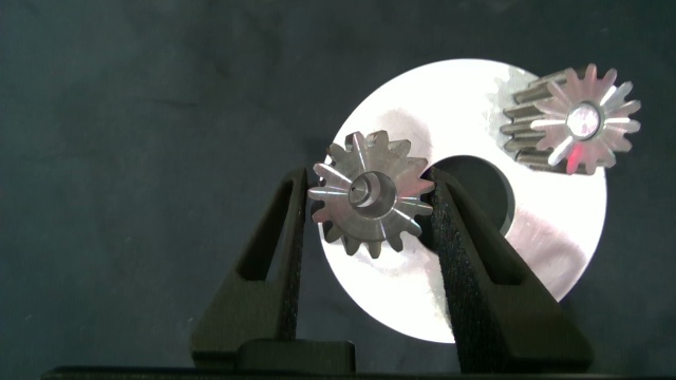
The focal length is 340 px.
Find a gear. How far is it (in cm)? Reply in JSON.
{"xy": [372, 188], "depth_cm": 11.2}
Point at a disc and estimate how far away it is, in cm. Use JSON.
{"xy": [437, 107], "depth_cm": 15.1}
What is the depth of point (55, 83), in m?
0.161
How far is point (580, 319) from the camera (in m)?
0.175
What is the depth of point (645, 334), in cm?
17.6
